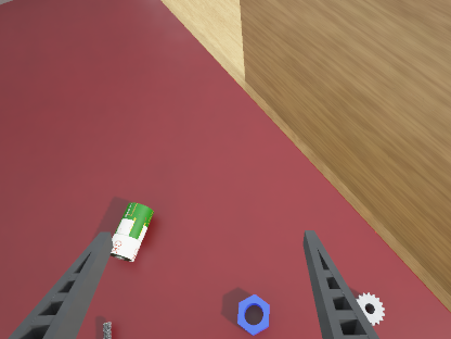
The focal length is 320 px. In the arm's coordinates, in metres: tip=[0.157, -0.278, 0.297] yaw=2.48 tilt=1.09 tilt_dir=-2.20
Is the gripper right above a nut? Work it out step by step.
Nut: pixel (243, 309)
Spot straight below the gripper: (247, 321)
Error right in the image ≈ -0.004 m
Error up in the image ≈ 0.010 m
Image right, in the arm's axes = (cos(yaw), sin(yaw)) = (cos(2.48), sin(2.48)) = (-0.789, 0.614)
Image up, in the arm's axes = (-sin(yaw), cos(yaw)) = (-0.614, -0.789)
Move = error right · image right + error up · image up = -0.004 · (-0.789, 0.614) + 0.010 · (-0.614, -0.789) = (-0.003, -0.010) m
Target = tip + move = (0.157, -0.278) + (-0.003, -0.010) = (0.154, -0.288) m
Length of the move = √((-0.003)² + (-0.010)²) = 0.010 m
Lined up (within 0.02 m)? 0.010 < 0.02, so yes
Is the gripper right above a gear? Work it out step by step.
Gear: pixel (372, 308)
Spot straight below the gripper: (247, 321)
Error right in the image ≈ 0.131 m
Error up in the image ≈ 0.008 m
Image right, in the arm's axes = (cos(yaw), sin(yaw)) = (cos(2.48), sin(2.48)) = (-0.789, 0.614)
Image up, in the arm's axes = (-sin(yaw), cos(yaw)) = (-0.614, -0.789)
Move = error right · image right + error up · image up = 0.131 · (-0.789, 0.614) + 0.008 · (-0.614, -0.789) = (-0.108, 0.074) m
Target = tip + move = (0.157, -0.278) + (-0.108, 0.074) = (0.049, -0.204) m
Length of the move = √((-0.108)² + 0.074²) = 0.131 m
Lined up (within 0.02 m)? 0.131 ≥ 0.02, so no
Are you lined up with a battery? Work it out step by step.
Battery: pixel (131, 231)
Spot straight below the gripper: (247, 321)
Error right in the image ≈ -0.133 m
Error up in the image ≈ 0.090 m
Image right, in the arm's axes = (cos(yaw), sin(yaw)) = (cos(2.48), sin(2.48)) = (-0.789, 0.614)
Image up, in the arm's axes = (-sin(yaw), cos(yaw)) = (-0.614, -0.789)
Move = error right · image right + error up · image up = -0.133 · (-0.789, 0.614) + 0.090 · (-0.614, -0.789) = (0.050, -0.153) m
Target = tip + move = (0.157, -0.278) + (0.050, -0.153) = (0.207, -0.431) m
Length of the move = √(0.050² + (-0.153)²) = 0.161 m
Lined up (within 0.02 m)? 0.161 ≥ 0.02, so no
